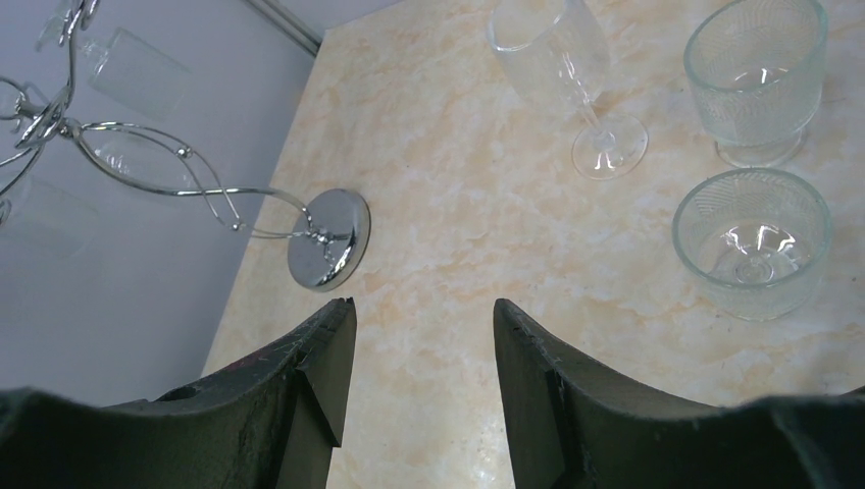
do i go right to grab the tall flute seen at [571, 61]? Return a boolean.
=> True
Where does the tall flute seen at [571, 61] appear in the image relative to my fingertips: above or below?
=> Above.
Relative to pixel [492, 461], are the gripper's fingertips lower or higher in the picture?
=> Higher.
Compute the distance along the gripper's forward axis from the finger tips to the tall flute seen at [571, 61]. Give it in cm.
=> 19.7 centimetres.
